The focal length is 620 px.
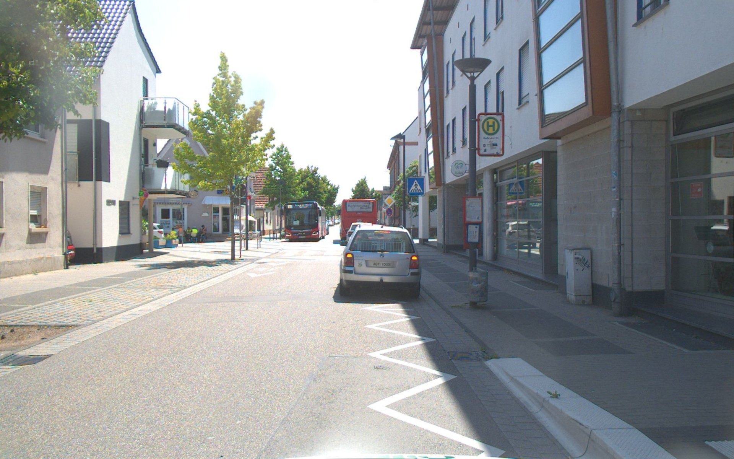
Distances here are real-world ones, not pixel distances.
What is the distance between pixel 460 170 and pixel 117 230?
14.3 m

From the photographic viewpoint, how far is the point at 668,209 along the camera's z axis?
389 inches

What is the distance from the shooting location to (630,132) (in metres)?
9.88

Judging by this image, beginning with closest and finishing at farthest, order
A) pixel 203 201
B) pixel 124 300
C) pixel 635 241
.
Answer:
pixel 635 241, pixel 124 300, pixel 203 201

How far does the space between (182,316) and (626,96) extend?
808cm

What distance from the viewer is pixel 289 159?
6464cm

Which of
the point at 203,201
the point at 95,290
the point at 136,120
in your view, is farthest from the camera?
the point at 203,201

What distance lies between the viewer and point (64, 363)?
7.02 metres

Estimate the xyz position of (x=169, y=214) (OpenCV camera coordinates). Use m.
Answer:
(-17.35, -0.95, 52.76)

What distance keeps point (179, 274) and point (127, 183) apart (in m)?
9.95

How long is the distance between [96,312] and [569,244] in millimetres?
9147

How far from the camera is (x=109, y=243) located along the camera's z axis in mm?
24745

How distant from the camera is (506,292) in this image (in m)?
13.4

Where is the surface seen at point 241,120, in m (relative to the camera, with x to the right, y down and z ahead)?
(-5.39, -4.09, 25.17)

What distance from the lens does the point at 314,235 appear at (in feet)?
152

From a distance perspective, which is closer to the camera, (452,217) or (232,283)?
(232,283)

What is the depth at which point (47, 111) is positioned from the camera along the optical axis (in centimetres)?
1036

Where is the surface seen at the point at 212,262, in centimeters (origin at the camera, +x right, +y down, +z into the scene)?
(-644, 140, 2472)

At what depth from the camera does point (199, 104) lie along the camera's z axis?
25464 millimetres

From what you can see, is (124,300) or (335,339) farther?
(124,300)

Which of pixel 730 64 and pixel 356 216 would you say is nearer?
pixel 730 64

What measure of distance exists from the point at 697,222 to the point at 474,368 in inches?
219

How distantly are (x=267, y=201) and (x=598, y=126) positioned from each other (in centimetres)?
6180
